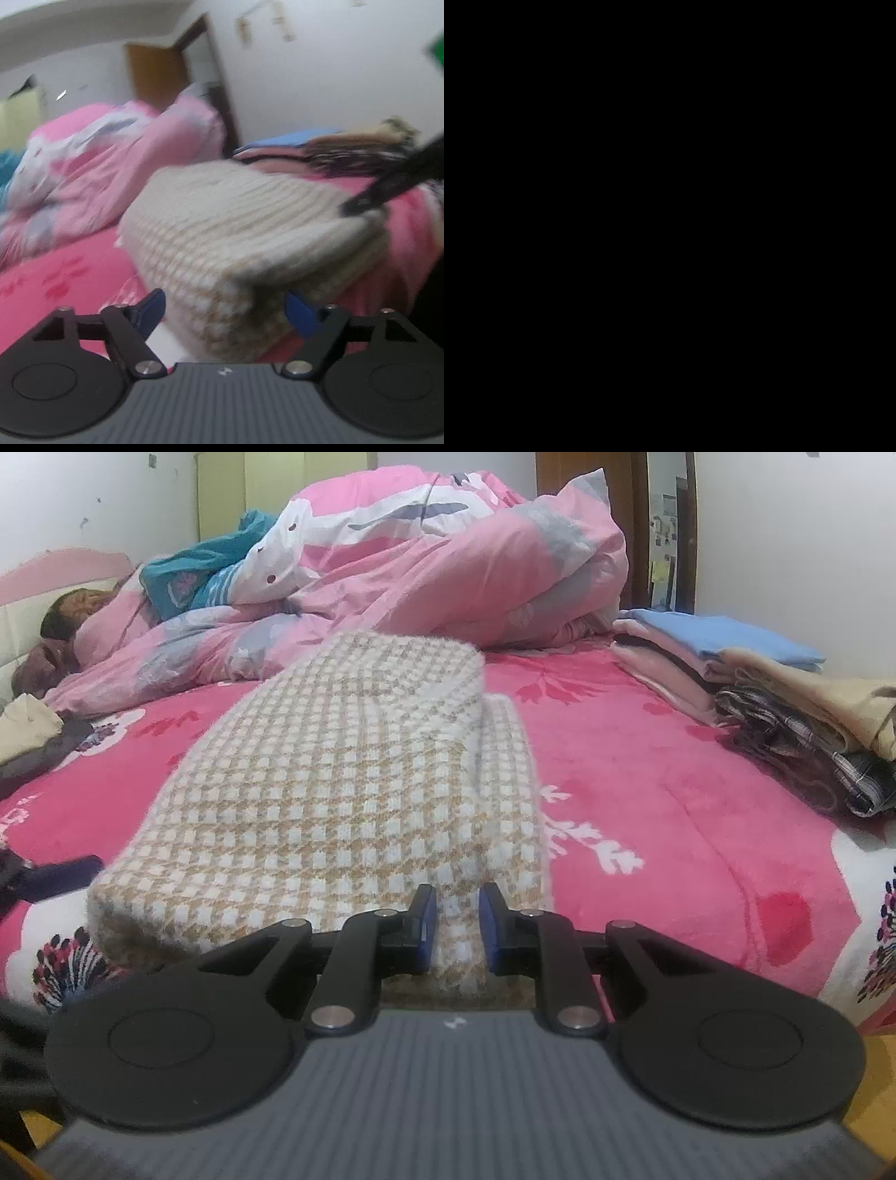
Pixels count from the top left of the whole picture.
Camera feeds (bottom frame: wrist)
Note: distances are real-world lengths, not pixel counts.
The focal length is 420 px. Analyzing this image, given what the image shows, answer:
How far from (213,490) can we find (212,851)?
264.3 centimetres

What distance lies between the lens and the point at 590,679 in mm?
611

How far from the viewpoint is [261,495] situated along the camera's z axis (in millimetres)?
1647

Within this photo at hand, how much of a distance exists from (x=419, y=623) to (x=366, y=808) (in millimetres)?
522

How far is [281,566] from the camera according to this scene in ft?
2.463

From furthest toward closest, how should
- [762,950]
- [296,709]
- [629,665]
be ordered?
[629,665]
[296,709]
[762,950]

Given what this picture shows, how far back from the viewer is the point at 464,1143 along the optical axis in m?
0.035

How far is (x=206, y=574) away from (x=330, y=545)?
1.154 feet

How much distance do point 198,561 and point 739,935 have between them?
1.177 meters

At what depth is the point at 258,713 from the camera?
0.263m

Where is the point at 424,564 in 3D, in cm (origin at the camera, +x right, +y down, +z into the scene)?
(-5.4, -40.5, 62.1)

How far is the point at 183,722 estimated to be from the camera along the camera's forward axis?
564mm

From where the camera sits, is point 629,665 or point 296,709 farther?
point 629,665

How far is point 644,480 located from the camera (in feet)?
6.236

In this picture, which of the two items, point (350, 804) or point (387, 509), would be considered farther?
point (387, 509)

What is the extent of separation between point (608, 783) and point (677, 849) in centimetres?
9.4

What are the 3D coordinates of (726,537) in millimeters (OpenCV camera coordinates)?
(1190, -1172, 1270)

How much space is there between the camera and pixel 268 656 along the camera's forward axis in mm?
692

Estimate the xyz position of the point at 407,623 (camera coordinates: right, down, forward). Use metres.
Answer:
(-0.077, -0.288, 0.622)

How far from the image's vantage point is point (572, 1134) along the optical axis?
0.036m

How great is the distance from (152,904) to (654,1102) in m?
0.181

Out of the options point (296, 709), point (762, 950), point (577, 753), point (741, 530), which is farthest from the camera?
point (741, 530)

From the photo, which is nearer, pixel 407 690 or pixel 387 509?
pixel 407 690
